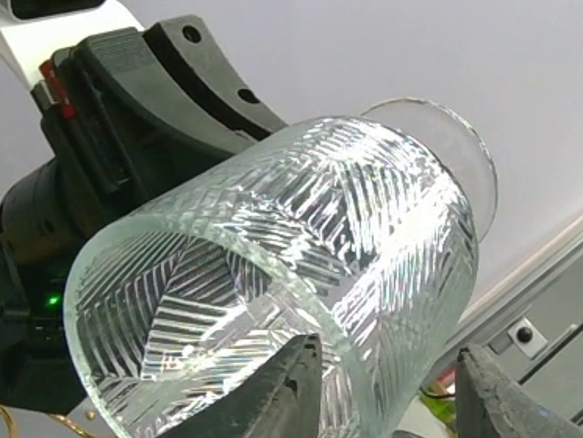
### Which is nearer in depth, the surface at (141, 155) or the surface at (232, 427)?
The surface at (232, 427).

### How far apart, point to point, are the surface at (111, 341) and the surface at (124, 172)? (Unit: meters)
0.102m.

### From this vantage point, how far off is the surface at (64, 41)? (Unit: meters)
0.272m.

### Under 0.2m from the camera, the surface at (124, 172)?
No.

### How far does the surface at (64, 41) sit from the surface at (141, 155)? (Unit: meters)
0.058m.

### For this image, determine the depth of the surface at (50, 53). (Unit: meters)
0.267m.

